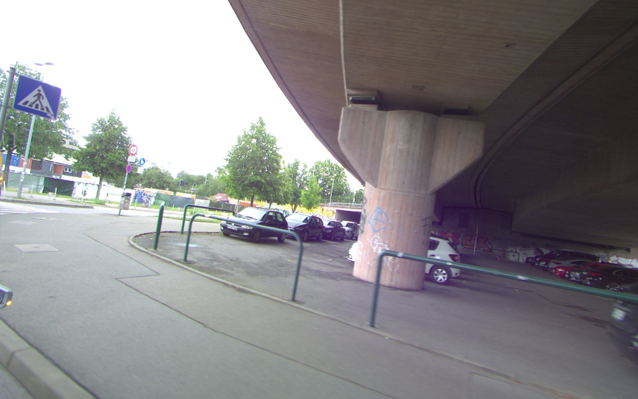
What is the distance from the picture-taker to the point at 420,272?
341 inches

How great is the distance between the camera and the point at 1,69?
28.8 metres

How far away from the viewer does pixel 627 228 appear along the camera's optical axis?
22.4 meters

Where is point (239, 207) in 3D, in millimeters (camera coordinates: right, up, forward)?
(-15831, 138, 64439)

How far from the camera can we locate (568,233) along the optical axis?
3129cm

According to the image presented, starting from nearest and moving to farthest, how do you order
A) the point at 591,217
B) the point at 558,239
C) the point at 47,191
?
1. the point at 591,217
2. the point at 47,191
3. the point at 558,239

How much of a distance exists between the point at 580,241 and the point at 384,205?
128ft

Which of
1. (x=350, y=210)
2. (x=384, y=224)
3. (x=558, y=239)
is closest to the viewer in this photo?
(x=384, y=224)

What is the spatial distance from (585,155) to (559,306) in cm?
995

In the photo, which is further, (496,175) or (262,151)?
(262,151)

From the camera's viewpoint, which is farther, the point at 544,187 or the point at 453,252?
the point at 544,187

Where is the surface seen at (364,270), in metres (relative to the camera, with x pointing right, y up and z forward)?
(1.18, -1.61, 8.84)

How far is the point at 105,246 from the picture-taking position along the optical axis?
290 inches

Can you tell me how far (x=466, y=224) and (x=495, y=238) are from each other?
11.4 feet

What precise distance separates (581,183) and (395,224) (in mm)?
14023

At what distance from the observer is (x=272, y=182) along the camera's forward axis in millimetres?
28475

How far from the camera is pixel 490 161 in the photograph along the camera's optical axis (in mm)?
20834

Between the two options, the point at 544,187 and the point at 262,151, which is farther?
the point at 262,151

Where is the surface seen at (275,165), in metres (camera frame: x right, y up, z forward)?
(-4.42, 4.09, 32.35)

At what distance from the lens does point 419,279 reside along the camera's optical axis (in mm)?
8613

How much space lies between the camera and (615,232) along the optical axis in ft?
81.2

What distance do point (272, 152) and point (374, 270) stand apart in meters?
22.4

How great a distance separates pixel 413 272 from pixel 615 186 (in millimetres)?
11867
